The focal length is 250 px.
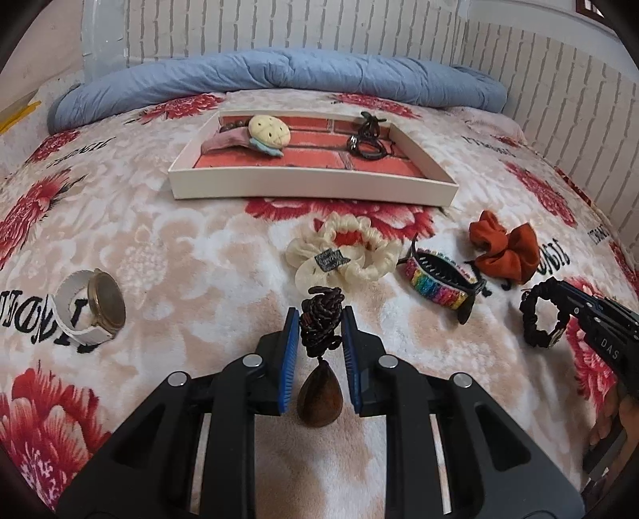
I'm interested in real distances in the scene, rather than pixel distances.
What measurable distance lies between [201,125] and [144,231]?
30.8 centimetres

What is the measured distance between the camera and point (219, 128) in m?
0.372

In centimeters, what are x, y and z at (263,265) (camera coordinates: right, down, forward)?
(-4.3, 0.9, 18.8)

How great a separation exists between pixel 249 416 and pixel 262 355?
3.0cm

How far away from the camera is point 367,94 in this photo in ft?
2.406

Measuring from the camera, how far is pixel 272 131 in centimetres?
28.9

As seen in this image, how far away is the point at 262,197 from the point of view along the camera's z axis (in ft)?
0.812

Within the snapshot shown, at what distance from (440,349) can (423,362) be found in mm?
19

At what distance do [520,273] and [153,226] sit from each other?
36.4 cm

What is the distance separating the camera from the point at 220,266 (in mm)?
182

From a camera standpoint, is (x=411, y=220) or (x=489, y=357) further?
(x=411, y=220)

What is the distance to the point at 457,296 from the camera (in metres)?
0.165

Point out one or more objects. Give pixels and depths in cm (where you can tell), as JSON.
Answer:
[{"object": "white tray", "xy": [311, 186], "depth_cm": 23.9}, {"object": "brown teardrop pendant", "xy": [320, 399], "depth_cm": 10.1}, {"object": "cream scrunchie", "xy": [343, 252]}, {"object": "orange scrunchie", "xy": [503, 248], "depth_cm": 19.5}, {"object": "white-strapped watch", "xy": [94, 311]}, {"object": "burger-shaped clip", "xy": [268, 134], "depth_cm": 28.8}]

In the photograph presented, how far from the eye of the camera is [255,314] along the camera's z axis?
15.9 centimetres

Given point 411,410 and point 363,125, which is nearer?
point 411,410

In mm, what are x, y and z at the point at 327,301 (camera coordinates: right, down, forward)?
(4, 23, 120)

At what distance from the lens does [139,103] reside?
0.538 meters

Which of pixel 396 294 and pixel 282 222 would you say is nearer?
pixel 396 294
